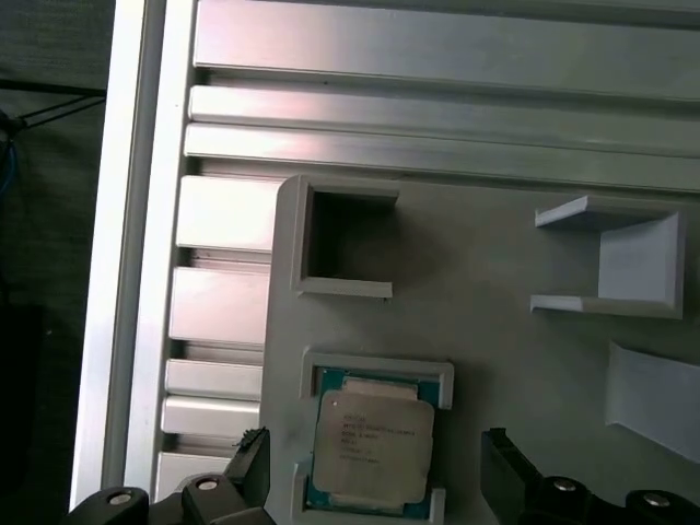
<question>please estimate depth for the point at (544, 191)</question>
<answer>I'd say 18.7cm.</answer>
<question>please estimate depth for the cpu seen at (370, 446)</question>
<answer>I'd say 16.1cm.</answer>
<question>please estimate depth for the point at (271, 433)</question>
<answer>I'd say 17.6cm.</answer>
